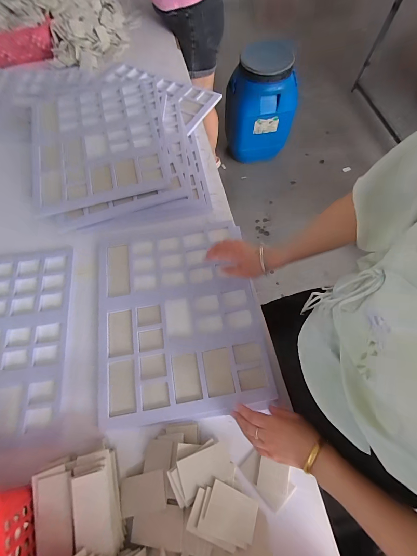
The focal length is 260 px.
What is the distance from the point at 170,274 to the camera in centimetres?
61.6

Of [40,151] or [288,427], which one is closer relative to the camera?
[288,427]

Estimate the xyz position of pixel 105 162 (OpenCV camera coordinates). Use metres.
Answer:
(-0.273, -0.305, 0.677)

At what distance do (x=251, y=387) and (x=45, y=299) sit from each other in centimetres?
51.2

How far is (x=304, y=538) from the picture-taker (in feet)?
1.381

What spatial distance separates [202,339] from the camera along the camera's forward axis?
55.0 centimetres

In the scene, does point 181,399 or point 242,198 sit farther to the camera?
point 242,198

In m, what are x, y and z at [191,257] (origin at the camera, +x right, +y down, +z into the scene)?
(-0.042, -0.051, 0.632)

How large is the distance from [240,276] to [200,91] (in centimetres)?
73.5

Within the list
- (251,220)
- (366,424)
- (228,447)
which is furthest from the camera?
(251,220)

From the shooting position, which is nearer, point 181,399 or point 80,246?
point 181,399

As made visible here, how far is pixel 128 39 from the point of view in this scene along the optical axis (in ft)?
3.433

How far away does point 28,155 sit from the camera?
0.726 m

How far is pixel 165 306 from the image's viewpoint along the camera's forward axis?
0.584 m

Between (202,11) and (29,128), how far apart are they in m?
0.798

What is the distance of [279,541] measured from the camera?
1.357 feet

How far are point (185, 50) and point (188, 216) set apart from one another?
0.918m

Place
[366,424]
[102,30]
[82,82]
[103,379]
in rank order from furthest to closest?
[102,30]
[82,82]
[103,379]
[366,424]

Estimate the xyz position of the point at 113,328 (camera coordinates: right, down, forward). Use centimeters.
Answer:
(-20.8, 11.0, 56.0)

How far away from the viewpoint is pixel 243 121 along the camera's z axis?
4.750 ft

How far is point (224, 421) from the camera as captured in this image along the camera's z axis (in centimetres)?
49.9

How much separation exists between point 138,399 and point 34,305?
0.336 m

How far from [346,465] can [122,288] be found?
0.515m
